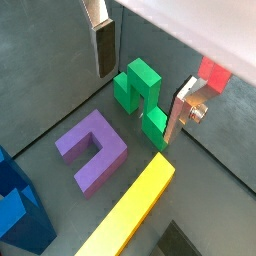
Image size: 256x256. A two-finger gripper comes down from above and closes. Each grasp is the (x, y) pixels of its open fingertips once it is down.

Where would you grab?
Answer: [[91, 155], [116, 127]]

